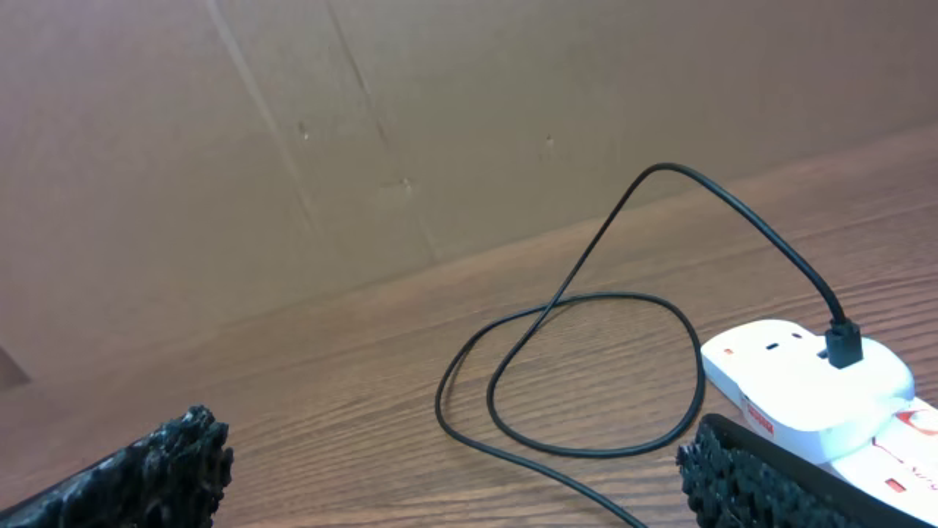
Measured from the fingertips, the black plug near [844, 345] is 8.6 in away.
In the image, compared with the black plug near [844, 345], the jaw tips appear lower.
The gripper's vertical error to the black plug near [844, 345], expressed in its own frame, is 2.2 in down.
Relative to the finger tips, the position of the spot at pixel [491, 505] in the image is lower.
